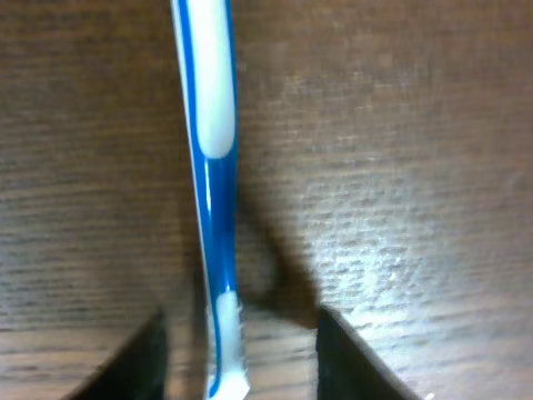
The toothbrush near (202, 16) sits 7 centimeters from the gripper's fingertips.
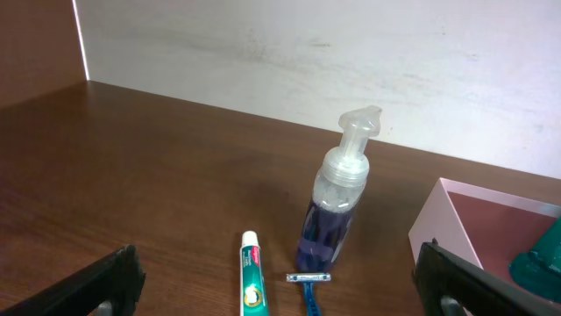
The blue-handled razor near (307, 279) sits 21 centimeters from the gripper's fingertips.
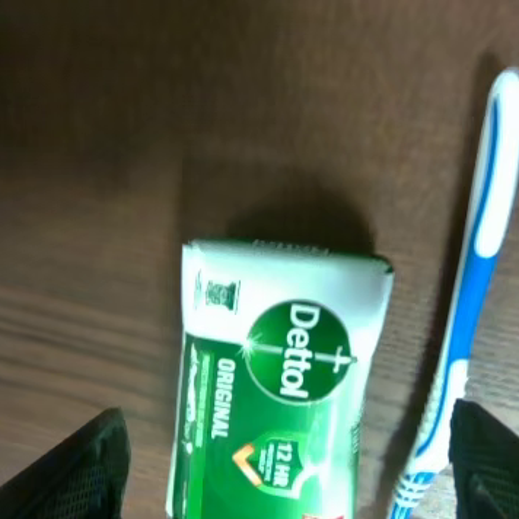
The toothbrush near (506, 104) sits 10 centimeters from the gripper's fingertips.
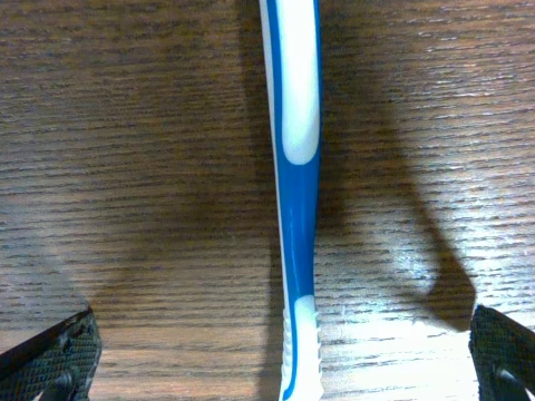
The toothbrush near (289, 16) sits 7 centimeters from the gripper's fingertips.
